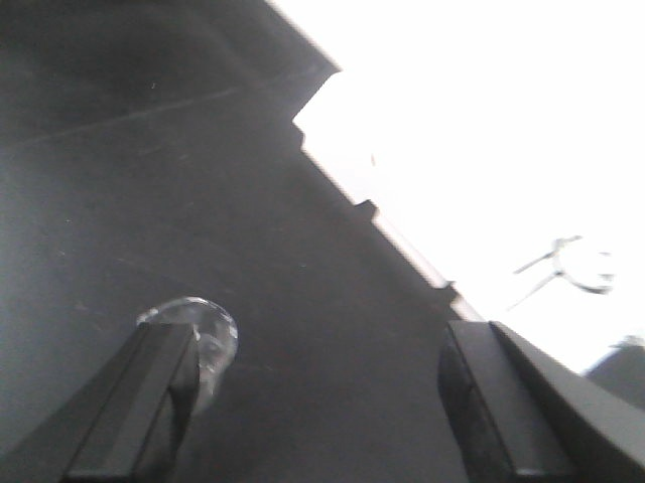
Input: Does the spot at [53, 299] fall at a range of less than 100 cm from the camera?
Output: Yes
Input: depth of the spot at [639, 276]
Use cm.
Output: Somewhere near 62.8 cm.
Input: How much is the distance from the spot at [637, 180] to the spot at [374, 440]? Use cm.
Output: roughly 45.0 cm
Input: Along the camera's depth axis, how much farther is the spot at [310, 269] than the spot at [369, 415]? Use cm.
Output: The spot at [310, 269] is 10.5 cm farther back.
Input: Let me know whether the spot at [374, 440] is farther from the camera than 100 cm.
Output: No
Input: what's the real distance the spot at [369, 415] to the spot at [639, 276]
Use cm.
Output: Close to 38.4 cm.
